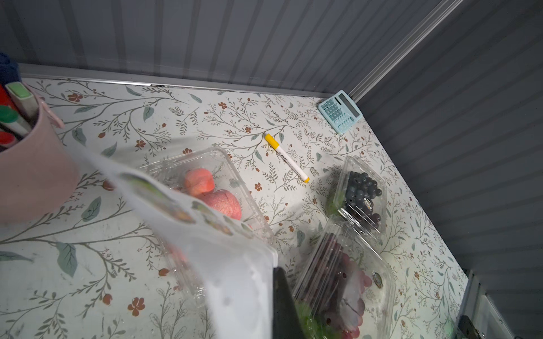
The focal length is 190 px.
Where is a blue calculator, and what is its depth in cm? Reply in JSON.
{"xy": [338, 108], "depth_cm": 65.4}
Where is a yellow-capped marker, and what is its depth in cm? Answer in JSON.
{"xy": [283, 154], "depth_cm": 44.2}
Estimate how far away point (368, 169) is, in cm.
49.5
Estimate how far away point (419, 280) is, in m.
0.493
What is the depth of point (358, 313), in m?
0.291
